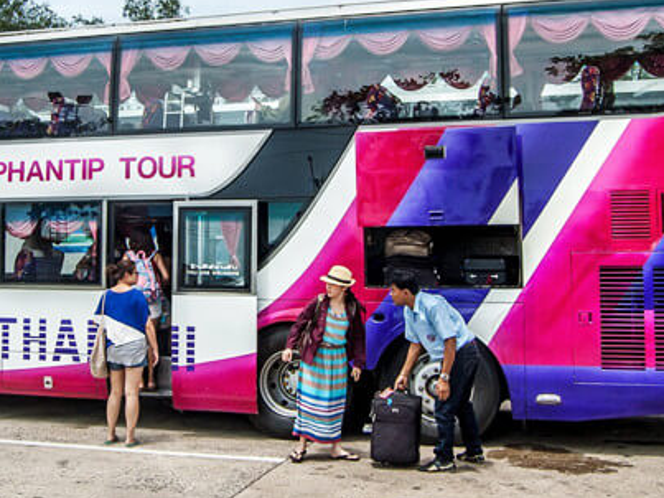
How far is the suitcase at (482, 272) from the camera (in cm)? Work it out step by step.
Edge pixels: (463, 272), (507, 272)
Actual size ≈ 38.6 cm
Apparent size = 507 - 463 = 44 px
Focal length ≈ 900 px
Distance = focal length * actual size / apparent size = 900 * 38.6 / 44 = 789.5 cm
